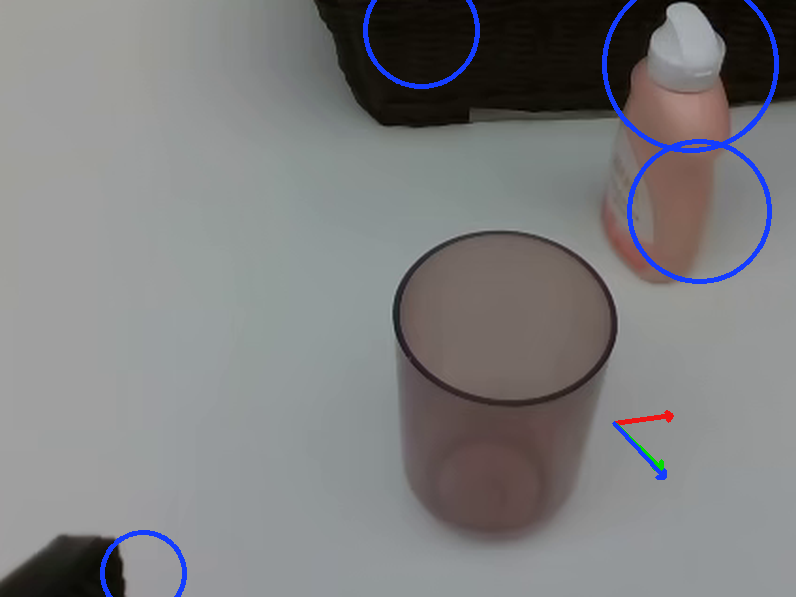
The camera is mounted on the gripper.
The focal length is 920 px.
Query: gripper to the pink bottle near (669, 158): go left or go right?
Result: right
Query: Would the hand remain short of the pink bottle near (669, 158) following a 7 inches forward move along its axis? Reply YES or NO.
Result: YES
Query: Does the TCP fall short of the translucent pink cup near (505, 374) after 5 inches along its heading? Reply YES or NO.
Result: YES
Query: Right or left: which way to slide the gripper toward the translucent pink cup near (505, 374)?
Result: It's right for the translucent pink cup near (505, 374).
